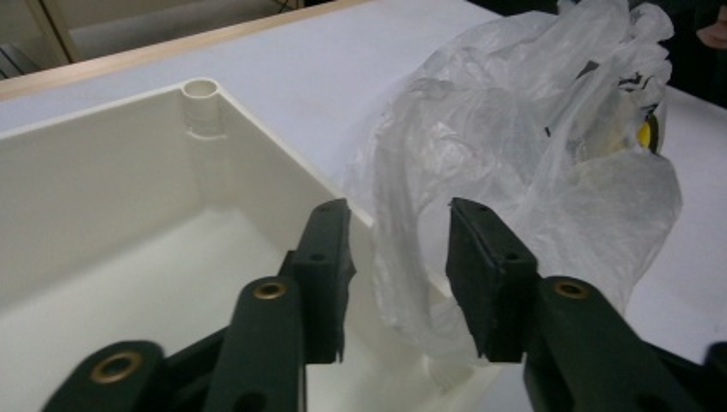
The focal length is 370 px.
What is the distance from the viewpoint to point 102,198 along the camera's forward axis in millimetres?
186

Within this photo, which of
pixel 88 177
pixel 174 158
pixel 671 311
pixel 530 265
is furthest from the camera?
pixel 671 311

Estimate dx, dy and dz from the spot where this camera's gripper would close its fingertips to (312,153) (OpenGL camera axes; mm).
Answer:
(-49, 48, -172)

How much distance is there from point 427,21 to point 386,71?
0.518 feet

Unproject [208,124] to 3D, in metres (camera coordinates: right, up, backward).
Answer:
(-0.082, 0.043, -0.195)

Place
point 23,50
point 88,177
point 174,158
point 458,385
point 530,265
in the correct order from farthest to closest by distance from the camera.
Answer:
point 23,50, point 174,158, point 88,177, point 458,385, point 530,265

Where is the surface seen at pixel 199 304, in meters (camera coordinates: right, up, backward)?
(-0.086, -0.051, -0.193)

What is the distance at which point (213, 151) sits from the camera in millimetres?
206

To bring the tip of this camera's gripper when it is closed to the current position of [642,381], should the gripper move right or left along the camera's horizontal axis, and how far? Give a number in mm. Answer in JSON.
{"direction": "right", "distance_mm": 28}

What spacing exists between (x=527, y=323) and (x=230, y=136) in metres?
0.173

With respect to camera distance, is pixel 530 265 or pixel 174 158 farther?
pixel 174 158

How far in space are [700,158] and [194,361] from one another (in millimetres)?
449

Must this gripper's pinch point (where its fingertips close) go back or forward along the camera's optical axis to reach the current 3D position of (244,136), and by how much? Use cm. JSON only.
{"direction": "forward", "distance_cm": 7.3}

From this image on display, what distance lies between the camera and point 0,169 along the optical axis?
151 mm

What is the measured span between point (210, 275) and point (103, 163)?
3.00 inches

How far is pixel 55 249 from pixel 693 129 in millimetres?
537

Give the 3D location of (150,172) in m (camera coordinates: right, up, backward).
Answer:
(-0.114, 0.018, -0.197)

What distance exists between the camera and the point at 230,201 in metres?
0.232

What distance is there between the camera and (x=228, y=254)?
21.5cm

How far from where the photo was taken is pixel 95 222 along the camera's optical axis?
0.625 feet

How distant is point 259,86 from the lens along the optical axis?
0.336 meters

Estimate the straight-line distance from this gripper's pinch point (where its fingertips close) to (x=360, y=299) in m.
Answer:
0.069

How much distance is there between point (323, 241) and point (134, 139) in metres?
0.152

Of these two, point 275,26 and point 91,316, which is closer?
point 91,316

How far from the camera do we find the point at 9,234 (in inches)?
6.51

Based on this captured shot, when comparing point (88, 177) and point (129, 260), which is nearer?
point (88, 177)

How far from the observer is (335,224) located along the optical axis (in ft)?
0.288
